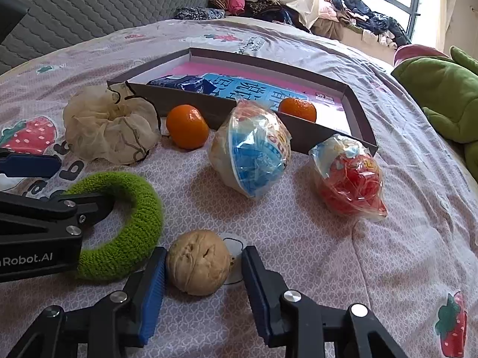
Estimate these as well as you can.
Input: With one ping from a sonar on the camera, would it pick up the echo off the walnut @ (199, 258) after the one off the orange @ (186, 125)?
Output: no
Input: In pixel coordinates with the origin at the top-left and y increasing downward, which has the larger y value: the walnut or the orange @ (186, 125)?
Output: the walnut
